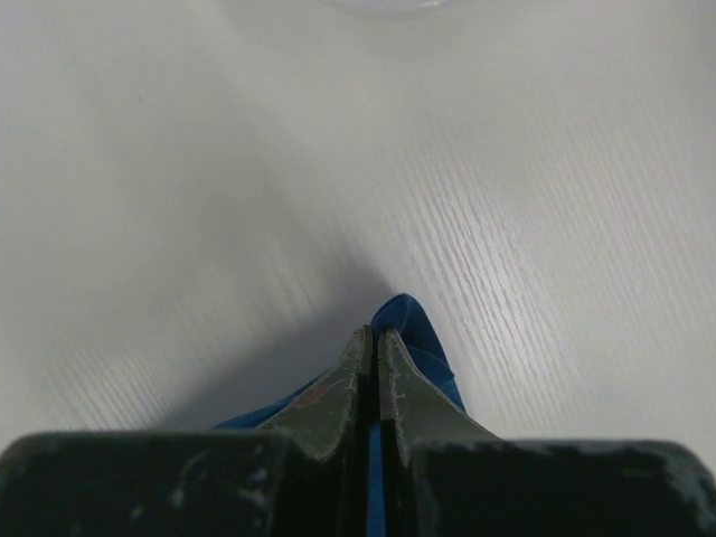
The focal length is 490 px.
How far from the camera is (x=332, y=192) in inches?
8.73

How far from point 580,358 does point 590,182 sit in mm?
86

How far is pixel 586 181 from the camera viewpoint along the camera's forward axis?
222mm

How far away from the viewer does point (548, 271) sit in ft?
0.743

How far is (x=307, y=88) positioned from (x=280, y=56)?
18mm

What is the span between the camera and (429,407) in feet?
0.279

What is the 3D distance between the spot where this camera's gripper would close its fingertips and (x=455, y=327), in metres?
0.090

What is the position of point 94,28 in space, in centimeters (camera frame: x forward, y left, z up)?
(21.3, 11.3, 10.3)

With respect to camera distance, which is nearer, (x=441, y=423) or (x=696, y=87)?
(x=441, y=423)

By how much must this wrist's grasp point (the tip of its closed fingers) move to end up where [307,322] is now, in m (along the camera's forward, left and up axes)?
(0.079, 0.029, -0.004)

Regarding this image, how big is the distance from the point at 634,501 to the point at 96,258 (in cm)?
23.7

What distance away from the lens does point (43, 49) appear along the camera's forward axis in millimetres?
214

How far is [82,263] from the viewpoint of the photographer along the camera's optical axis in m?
0.225

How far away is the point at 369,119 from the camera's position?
21.8 centimetres

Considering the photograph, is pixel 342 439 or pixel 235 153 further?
pixel 235 153

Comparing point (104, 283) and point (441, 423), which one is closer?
point (441, 423)

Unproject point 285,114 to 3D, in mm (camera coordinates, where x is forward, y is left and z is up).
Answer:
(218, 32, 68)

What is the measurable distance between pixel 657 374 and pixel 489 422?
89 millimetres

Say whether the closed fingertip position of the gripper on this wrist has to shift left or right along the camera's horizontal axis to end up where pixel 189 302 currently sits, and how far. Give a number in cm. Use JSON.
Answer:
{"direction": "left", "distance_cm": 8.3}

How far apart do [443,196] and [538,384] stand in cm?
10.4

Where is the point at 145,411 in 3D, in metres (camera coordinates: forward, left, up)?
(0.232, 0.099, -0.067)

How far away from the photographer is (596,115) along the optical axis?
21.9cm

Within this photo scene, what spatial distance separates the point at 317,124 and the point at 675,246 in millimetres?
182

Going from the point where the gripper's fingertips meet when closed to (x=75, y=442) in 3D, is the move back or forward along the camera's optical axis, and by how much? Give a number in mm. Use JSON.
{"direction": "back", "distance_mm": 114}

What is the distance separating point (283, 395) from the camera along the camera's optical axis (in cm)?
23.2
